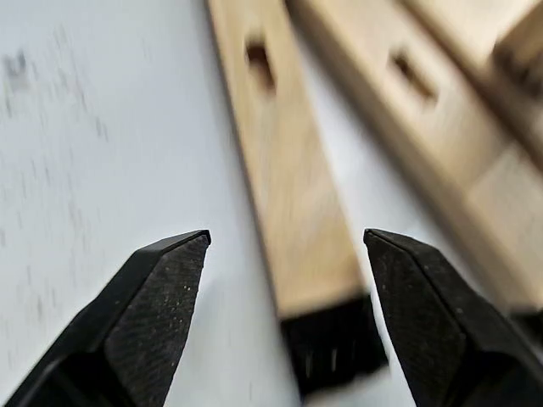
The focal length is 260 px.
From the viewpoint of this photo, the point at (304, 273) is 10 cm away.
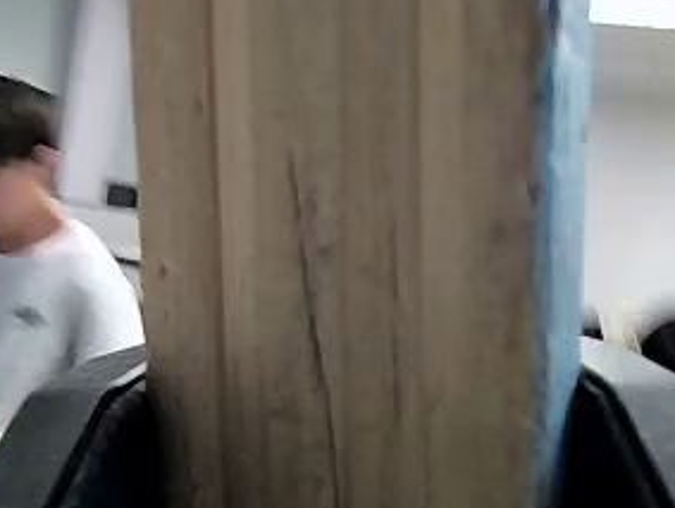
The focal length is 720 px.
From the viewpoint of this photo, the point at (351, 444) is 7 cm away.
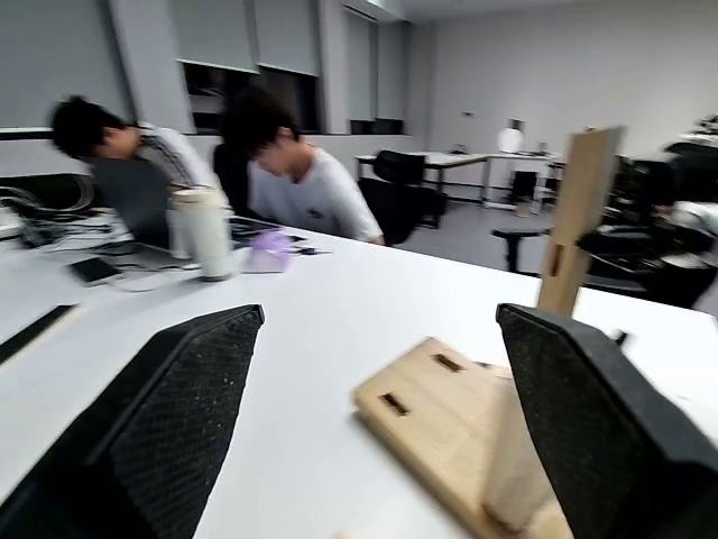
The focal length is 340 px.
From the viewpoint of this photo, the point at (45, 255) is 85 cm away.
